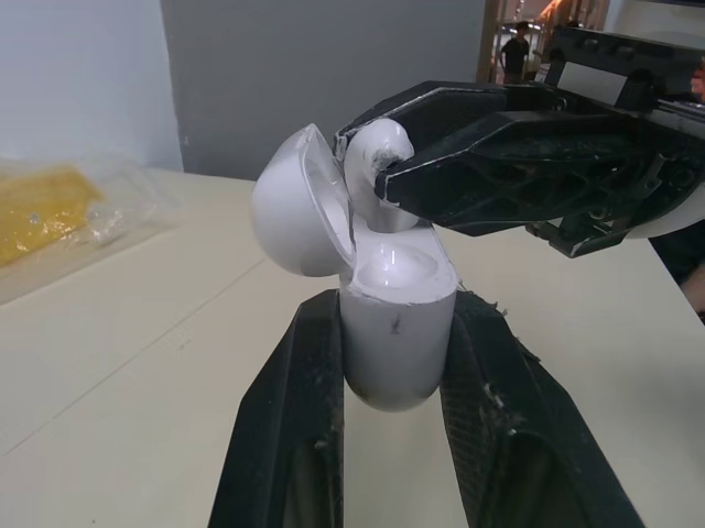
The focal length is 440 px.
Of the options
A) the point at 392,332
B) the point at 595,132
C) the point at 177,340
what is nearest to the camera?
the point at 392,332

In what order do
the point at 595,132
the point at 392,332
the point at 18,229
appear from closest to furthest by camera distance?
the point at 392,332 < the point at 595,132 < the point at 18,229

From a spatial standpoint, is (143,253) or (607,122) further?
(143,253)

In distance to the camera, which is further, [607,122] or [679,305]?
[679,305]

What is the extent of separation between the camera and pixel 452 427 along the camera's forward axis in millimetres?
74

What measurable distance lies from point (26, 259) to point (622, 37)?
20.58 inches

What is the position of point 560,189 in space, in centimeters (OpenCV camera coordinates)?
(4.7, -1.7, 9.8)

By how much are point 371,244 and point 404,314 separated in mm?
17

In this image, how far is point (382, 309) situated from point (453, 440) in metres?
0.027

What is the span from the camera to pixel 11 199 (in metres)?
0.450

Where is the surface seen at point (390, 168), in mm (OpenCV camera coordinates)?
(7, -18, 82)

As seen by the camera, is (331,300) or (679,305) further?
(679,305)

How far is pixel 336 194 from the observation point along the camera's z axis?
8.3cm

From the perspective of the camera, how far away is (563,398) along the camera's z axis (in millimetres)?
64

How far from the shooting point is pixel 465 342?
70 millimetres

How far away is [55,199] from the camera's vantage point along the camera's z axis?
1.602 ft

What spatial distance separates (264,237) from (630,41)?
10.9 cm

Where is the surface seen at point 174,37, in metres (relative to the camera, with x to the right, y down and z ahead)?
(-0.327, -0.417, 0.781)

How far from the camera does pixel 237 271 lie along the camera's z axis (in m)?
0.417

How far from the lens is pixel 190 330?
32.7 centimetres

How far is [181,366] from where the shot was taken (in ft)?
0.947

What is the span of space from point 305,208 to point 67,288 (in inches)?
16.14

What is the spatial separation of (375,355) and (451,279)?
0.018 meters
